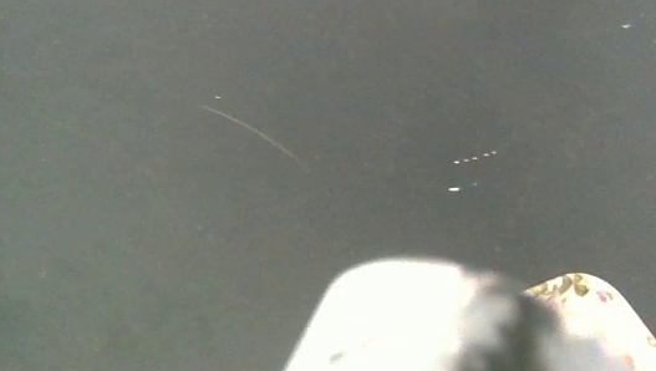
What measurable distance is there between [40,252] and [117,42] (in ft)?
0.53

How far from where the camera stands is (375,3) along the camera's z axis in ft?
1.37

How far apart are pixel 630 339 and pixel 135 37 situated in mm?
360

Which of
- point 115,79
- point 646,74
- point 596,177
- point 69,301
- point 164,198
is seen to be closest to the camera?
point 69,301

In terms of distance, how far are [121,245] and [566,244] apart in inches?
9.80

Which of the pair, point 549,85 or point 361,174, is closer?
point 361,174

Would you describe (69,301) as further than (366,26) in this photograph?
No

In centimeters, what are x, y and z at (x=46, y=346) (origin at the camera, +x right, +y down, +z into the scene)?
(-13.5, 7.7, 26.2)

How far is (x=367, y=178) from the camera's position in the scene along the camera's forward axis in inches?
12.83

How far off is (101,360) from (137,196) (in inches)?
3.63

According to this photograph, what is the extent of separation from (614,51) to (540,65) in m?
0.07

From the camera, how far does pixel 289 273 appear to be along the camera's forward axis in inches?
11.42

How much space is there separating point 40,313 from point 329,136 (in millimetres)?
187

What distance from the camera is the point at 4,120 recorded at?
334mm

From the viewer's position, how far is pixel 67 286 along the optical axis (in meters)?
0.28

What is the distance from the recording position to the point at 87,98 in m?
0.35

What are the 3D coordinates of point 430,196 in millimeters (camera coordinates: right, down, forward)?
(61, 6, 322)

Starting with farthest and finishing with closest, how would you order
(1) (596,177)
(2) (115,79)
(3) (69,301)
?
(2) (115,79) → (1) (596,177) → (3) (69,301)

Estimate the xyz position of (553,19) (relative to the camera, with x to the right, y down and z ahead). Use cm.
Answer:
(17.9, -13.2, 41.9)

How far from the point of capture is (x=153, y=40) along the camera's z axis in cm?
38.1

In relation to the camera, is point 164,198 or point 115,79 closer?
point 164,198

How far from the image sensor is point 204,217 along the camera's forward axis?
306 mm

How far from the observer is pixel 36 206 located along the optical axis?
30.3 cm
